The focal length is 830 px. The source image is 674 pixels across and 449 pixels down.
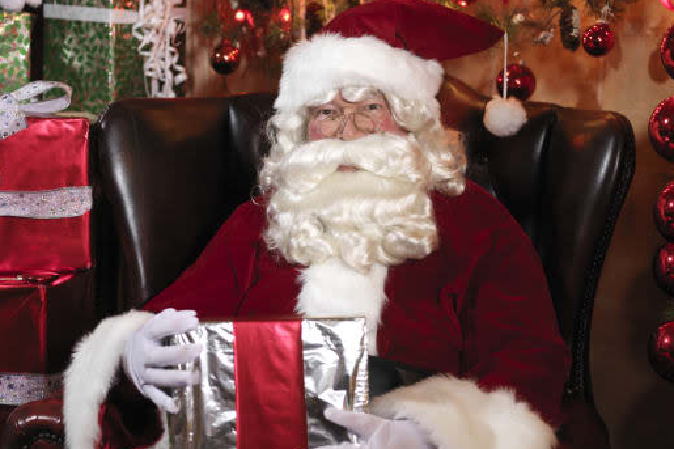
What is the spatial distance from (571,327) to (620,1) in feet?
4.26

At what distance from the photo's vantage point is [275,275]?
82.5 inches

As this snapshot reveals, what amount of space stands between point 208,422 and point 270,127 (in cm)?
115

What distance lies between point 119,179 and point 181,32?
4.82ft

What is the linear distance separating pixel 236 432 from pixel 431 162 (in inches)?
38.4

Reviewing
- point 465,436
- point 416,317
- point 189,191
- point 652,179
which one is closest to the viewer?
point 465,436

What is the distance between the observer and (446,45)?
2165mm

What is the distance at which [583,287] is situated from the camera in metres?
2.08

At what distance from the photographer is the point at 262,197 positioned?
92.3 inches

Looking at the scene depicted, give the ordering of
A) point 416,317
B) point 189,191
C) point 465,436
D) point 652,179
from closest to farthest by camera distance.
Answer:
point 465,436, point 416,317, point 189,191, point 652,179

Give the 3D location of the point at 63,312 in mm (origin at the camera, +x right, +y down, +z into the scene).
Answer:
(-791, 254, 2409)

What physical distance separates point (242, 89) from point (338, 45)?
1.91 meters

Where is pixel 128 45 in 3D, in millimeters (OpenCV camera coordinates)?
(-819, -706, 3283)

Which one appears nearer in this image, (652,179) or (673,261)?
(673,261)

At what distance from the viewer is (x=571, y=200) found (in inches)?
82.7

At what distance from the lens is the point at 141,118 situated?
88.0 inches

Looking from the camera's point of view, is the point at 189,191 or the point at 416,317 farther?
the point at 189,191

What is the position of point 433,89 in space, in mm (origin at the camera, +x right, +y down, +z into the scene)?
(264, -368, 2256)

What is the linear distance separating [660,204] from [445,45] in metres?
0.73

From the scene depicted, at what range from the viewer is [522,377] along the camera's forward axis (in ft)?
5.68

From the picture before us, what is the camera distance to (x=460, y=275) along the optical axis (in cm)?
202

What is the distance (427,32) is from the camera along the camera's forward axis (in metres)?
2.14
